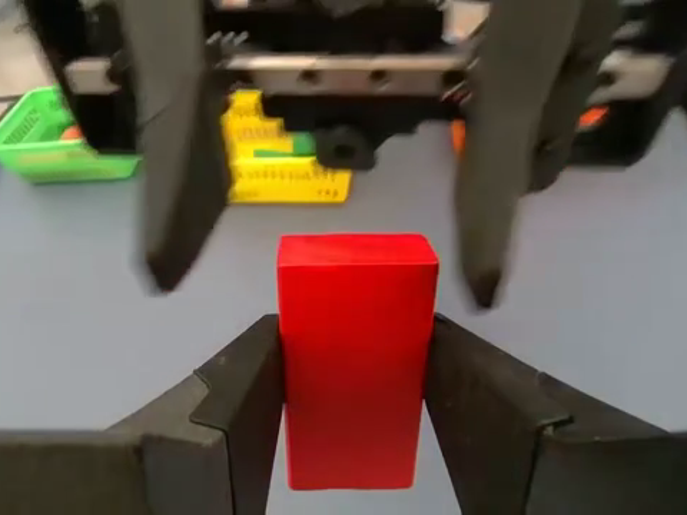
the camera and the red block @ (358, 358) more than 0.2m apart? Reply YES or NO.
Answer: NO
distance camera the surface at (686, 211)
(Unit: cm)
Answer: 36.4
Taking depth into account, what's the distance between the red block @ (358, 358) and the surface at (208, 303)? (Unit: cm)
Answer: 27.4
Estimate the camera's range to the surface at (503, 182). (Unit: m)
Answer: 0.098
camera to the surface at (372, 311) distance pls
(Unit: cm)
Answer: 9.2
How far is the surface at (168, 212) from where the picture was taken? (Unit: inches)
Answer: 3.6
